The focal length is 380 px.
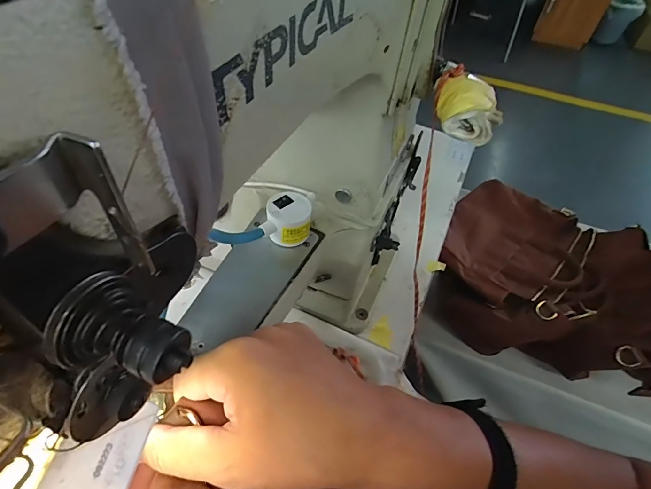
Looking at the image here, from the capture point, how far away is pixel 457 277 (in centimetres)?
66.8

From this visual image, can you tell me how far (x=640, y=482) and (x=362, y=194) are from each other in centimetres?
28.7

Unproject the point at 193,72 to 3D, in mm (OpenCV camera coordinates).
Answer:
(-33, -44, 95)

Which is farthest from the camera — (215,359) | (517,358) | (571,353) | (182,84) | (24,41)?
(517,358)

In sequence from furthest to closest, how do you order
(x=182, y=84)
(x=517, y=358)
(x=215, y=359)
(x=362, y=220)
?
1. (x=517, y=358)
2. (x=362, y=220)
3. (x=215, y=359)
4. (x=182, y=84)

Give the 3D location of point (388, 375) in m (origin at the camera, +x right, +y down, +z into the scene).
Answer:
(0.066, 0.137, 0.392)

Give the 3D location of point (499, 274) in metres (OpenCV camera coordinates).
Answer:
(0.308, 0.053, 0.667)

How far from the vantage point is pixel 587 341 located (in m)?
0.566

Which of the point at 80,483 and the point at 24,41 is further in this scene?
the point at 80,483

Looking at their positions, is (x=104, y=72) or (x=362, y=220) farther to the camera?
(x=362, y=220)

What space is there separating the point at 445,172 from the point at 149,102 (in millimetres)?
610

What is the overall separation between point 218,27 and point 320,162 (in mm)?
227

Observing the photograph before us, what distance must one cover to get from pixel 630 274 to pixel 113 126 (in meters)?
0.815

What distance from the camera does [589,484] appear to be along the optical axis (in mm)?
248

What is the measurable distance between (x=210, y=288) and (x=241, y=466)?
13.8 centimetres

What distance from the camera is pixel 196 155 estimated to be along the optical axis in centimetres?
11.0

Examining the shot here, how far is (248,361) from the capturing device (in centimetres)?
18.2

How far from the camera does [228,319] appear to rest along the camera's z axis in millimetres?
270

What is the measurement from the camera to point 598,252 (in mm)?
680

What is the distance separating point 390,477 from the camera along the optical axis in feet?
0.620

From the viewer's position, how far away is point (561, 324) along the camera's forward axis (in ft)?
1.897

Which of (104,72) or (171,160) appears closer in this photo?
(104,72)
